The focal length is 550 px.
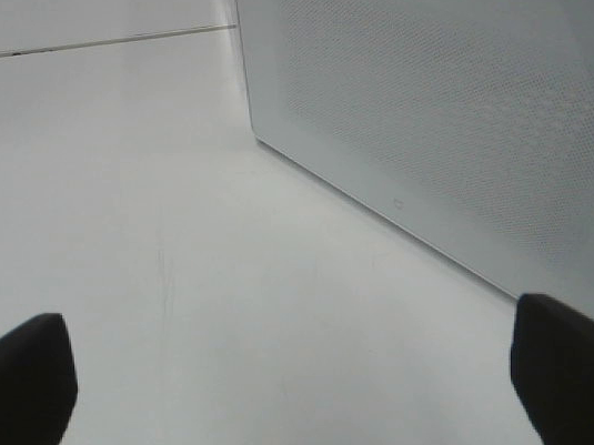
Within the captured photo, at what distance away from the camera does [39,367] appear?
0.106 m

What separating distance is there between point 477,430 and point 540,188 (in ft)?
0.527

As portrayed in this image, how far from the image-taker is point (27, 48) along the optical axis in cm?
67.7

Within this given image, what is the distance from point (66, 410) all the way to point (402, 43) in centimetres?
28.5

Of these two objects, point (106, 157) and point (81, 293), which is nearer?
point (81, 293)

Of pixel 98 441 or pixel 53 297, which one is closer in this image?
pixel 98 441

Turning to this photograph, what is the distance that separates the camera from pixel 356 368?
1.281 ft

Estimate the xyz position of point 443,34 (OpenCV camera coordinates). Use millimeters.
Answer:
(83, -106, 308)

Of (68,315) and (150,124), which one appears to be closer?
(68,315)

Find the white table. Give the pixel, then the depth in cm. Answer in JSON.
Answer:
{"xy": [110, 245], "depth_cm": 47.1}

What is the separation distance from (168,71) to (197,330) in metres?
0.344

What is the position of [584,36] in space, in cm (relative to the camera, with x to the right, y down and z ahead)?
(13.3, -8.6, 25.4)

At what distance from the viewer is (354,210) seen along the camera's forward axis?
0.485m

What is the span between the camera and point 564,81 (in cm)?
27.4

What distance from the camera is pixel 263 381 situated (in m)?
0.387

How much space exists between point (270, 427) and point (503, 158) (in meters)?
0.228

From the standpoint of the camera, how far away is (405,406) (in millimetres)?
373

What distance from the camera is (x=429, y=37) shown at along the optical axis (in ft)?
1.037
